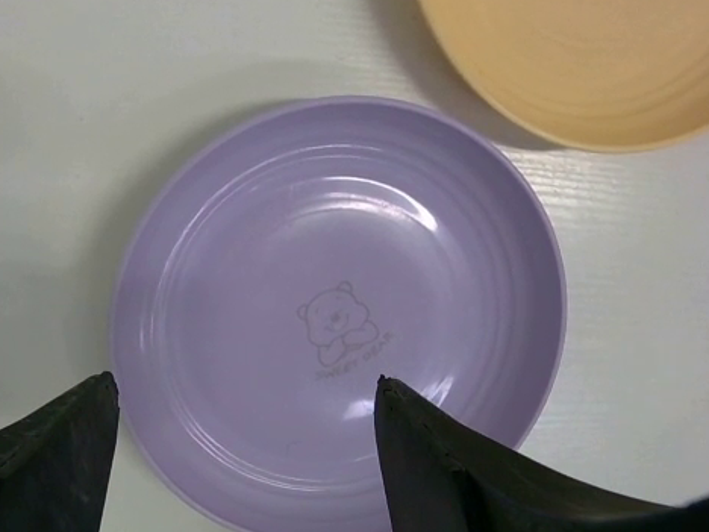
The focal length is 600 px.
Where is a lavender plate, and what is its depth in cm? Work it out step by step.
Position in the image: (352, 240)
Endpoints: (141, 450), (525, 182)
Size in the image = √((525 - 141)² + (450 - 182)²) = 468 px
Physical size ≈ 19.5 cm
Distance = focal length × physical size / size in the image = 600 × 19.5 / 468 = 25.0 cm
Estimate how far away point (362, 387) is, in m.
0.281
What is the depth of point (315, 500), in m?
0.287
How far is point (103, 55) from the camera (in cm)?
23.3
